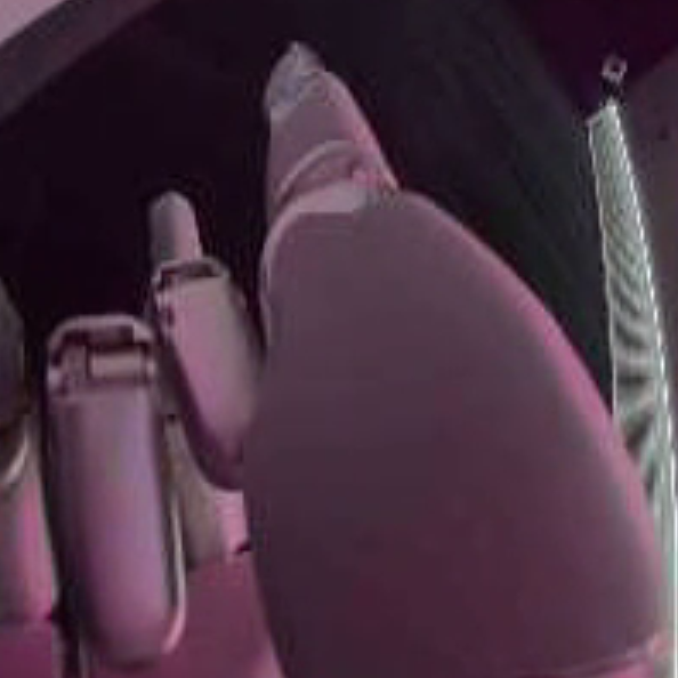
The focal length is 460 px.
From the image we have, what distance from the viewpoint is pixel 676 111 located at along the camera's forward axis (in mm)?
2041

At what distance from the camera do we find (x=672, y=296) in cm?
161.4

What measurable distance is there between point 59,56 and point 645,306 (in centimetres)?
206.9

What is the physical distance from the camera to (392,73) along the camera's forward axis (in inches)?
54.27

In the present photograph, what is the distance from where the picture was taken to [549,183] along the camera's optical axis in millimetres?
1954

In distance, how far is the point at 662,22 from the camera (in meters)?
2.196

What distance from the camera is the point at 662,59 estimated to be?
2.310 m

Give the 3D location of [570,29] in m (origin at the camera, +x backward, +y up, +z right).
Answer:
(-2.432, 1.518, 1.481)

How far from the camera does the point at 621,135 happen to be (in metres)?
2.339

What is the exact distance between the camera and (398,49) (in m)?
1.449

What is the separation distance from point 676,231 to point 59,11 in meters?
2.279

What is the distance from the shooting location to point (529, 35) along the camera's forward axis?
247.3 centimetres

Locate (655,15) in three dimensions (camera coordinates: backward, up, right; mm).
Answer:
(-2195, 1541, 2002)

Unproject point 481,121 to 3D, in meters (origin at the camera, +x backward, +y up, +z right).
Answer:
(-1.679, 0.672, 0.565)
